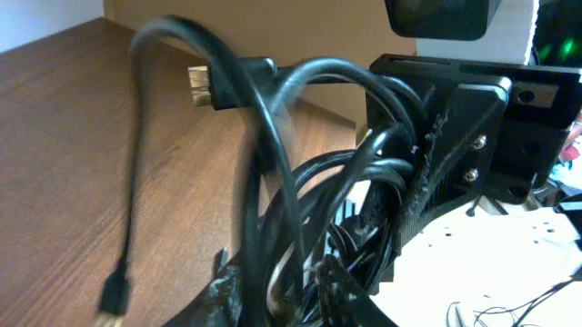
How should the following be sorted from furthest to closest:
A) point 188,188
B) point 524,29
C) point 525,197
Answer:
point 188,188
point 525,197
point 524,29

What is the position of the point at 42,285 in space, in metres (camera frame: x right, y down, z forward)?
(-0.303, 0.148, 0.356)

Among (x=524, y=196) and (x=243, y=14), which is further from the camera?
(x=243, y=14)

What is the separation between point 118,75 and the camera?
2.233ft

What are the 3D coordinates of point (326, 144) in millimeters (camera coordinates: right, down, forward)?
(90, -50, 770)

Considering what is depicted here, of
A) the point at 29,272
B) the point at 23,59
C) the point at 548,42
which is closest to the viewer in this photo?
the point at 548,42

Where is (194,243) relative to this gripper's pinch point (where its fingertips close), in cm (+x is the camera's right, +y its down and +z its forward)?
(-15.1, 9.1, 36.4)

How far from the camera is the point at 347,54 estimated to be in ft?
2.538

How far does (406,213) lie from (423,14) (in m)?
0.089

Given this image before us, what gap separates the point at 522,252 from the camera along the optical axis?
33.0 cm

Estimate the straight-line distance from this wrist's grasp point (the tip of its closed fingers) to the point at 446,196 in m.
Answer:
0.099

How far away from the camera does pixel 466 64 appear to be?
14.4 cm

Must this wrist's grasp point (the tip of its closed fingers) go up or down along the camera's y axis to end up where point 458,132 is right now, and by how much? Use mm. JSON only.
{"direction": "up", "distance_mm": 48}

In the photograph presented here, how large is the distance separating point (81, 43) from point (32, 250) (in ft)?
1.854

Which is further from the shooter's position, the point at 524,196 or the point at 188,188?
the point at 188,188

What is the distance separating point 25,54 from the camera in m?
0.625

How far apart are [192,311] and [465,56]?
165mm

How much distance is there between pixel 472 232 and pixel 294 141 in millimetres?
461

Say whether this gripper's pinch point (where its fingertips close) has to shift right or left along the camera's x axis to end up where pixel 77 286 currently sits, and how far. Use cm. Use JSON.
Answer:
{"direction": "left", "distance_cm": 26.8}

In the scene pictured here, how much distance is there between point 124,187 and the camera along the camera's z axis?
48.7cm

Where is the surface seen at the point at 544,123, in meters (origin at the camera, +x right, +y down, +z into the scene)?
(0.120, -0.020, 0.139)

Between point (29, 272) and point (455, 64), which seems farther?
point (29, 272)

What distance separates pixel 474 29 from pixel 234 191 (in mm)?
482

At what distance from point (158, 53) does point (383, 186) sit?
33.43 inches

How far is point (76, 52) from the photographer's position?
27.18 inches

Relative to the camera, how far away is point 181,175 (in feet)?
1.782

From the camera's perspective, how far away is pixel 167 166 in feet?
1.792
